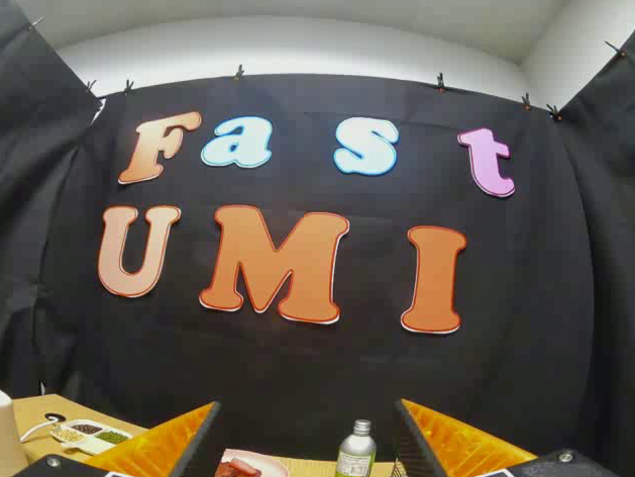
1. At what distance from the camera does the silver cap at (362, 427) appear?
The camera is separated from the silver cap at (362, 427) by 0.441 metres.
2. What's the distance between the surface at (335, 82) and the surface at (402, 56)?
Measured point to point, the surface at (335, 82) and the surface at (402, 56) are 0.627 metres apart.
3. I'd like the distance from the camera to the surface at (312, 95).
From the viewpoint of this photo, the surface at (312, 95) is 1.130 metres away.
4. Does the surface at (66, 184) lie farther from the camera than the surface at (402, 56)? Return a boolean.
false
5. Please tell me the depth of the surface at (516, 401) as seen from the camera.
Looking through the camera, the surface at (516, 401) is about 0.693 metres away.
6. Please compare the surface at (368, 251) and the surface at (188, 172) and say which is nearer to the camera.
Comparing how far the surface at (368, 251) and the surface at (188, 172) are from the camera, the nearer is the surface at (368, 251).
